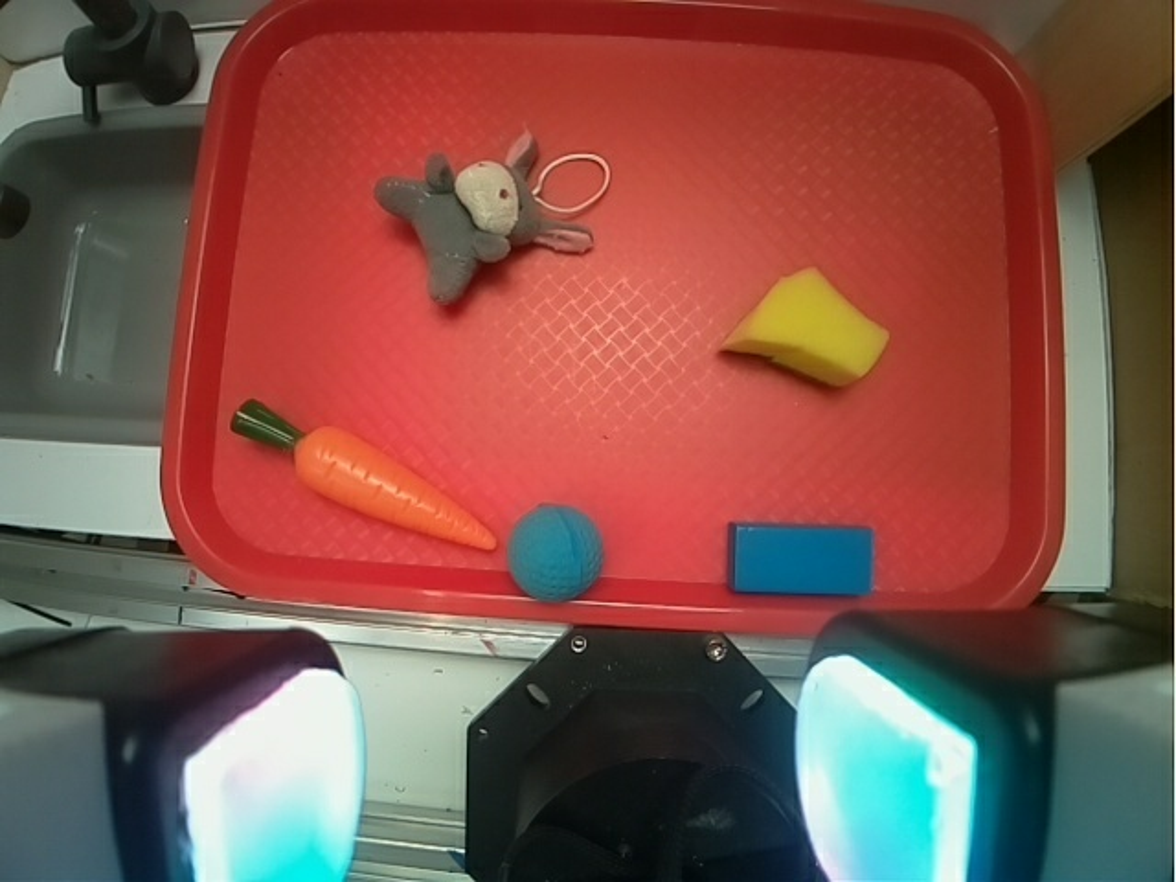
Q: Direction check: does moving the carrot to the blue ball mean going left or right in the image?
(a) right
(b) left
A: (a)
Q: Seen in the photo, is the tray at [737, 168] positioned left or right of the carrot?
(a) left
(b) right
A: (b)
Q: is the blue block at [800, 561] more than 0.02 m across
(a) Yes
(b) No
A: (a)
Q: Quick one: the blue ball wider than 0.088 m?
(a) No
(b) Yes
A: (a)
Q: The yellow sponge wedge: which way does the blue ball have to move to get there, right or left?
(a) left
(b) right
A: (b)
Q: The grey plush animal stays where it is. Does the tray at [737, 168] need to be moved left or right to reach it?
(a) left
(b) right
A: (a)
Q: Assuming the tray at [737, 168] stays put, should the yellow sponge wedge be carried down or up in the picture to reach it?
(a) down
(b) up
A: (b)
